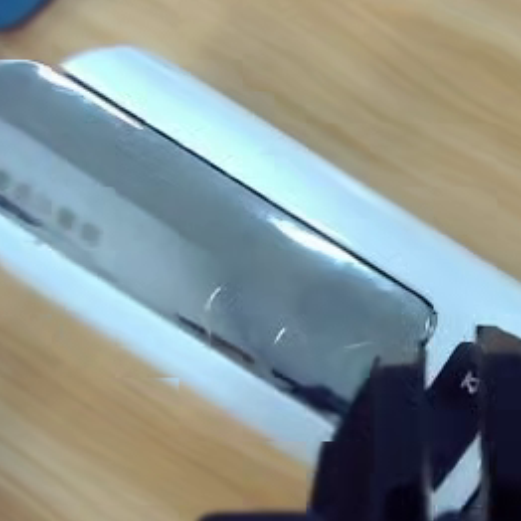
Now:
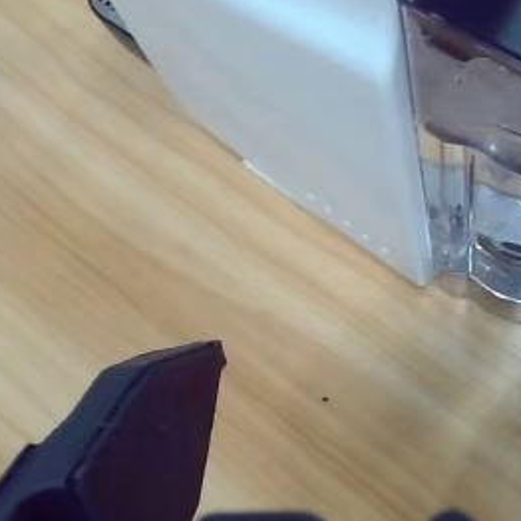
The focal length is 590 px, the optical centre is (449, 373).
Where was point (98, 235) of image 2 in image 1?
[189, 436]
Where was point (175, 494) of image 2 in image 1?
on the gripper
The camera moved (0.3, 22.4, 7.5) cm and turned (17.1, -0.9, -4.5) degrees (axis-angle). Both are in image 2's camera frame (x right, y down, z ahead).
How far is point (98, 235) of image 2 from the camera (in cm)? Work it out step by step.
Same point in image 1: (189, 436)
Lens distortion: small
Without the rotation = (189, 436) rotated by (-17.1, 0.9, 4.5) degrees = (169, 602)
Shift in y = 602 - 235 = 367 px
Pixels from centre = 602 - 373 = 229 px
Depth = (focal length * move down - pixels from centre * move ahead) / shift = (590 * 22.4 - 229 * 7.5) / 367 = (13216 - 1717.5) / 367 = 11498.5 / 367 = 31.3 cm
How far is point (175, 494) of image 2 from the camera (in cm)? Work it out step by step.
Same point in image 1: it moves with the camera, so can't triangulate
Estimated depth ~ 9.7 cm
